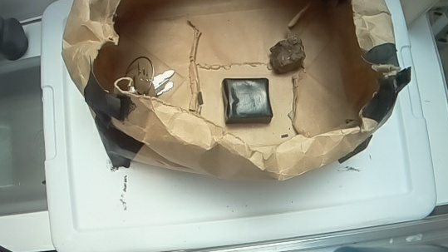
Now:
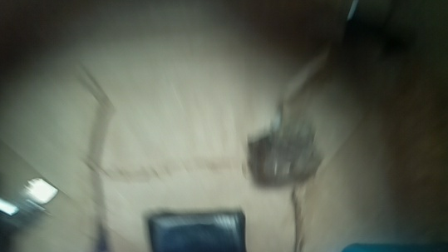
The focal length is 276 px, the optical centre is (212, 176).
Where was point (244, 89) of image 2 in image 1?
[268, 27]
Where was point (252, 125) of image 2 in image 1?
[272, 45]
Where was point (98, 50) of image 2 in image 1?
[195, 8]
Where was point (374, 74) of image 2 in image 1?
[335, 19]
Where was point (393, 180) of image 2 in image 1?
[345, 71]
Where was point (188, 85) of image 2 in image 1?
[240, 25]
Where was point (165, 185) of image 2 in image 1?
[228, 73]
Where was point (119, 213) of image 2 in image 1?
[205, 85]
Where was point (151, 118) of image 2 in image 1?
[221, 41]
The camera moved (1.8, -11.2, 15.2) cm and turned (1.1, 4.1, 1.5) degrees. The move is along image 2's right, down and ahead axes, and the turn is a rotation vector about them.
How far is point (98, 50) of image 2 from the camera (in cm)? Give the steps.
Same point in image 1: (195, 8)
Lens distortion: too large to triangulate
Depth ≈ 15.2 cm
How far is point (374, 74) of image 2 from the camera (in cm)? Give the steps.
Same point in image 1: (335, 19)
Lens distortion: too large to triangulate
Depth ≈ 14.7 cm
